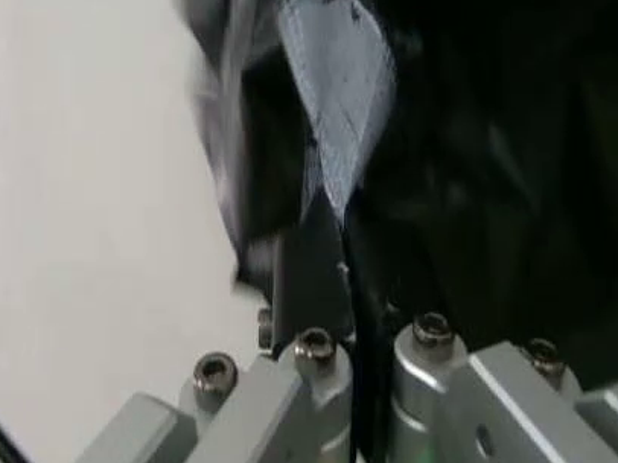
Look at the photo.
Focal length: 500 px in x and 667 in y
Q: depth of point (110, 20)
A: 32.6 cm.
Q: In this photo, does point (162, 323) lie less than 20 cm from the point the shot was taken from? Write 1 for yes and 0 for no.
A: 0
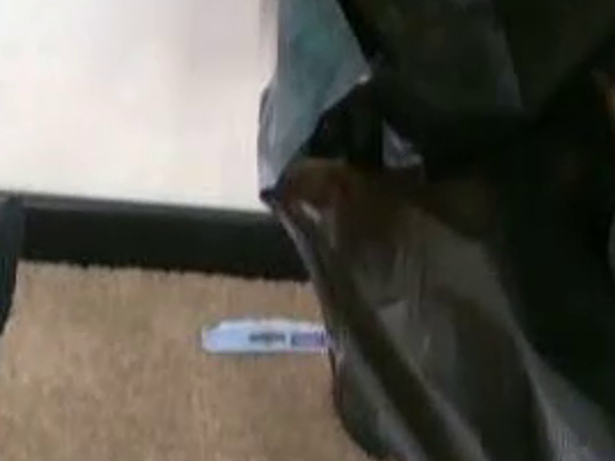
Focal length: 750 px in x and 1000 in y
Q: depth of the bag at (487, 358)
A: 27.5 cm.
Q: In this photo, does point (122, 251) lie less than 110 cm from the point the shot was taken from? Write 1 for yes and 0 for no.
A: 1
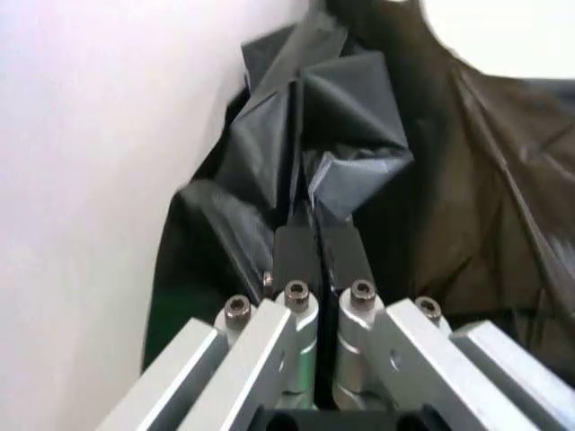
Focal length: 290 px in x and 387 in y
Q: depth of the bag at (350, 145)
A: 14.3 cm.
Q: In this photo, does point (110, 225) lie less than 50 cm from the point the shot was taken from? Write 1 for yes and 0 for no.
A: 1
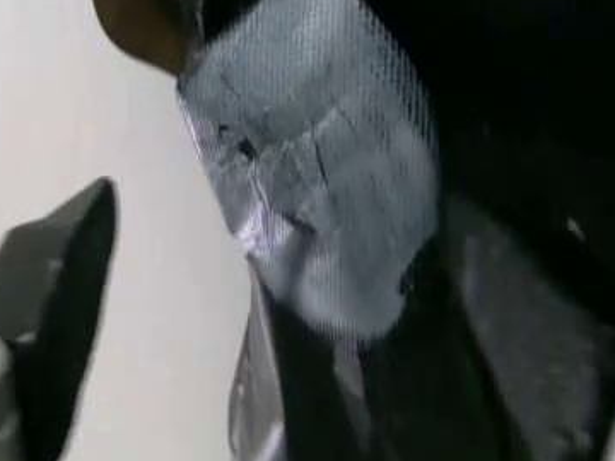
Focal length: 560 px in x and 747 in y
Q: depth of point (277, 147)
A: 12.9 cm.
Q: In this photo, does point (175, 350) lie less than 44 cm from the point the shot was taken from? Write 1 for yes and 0 for no.
A: 1
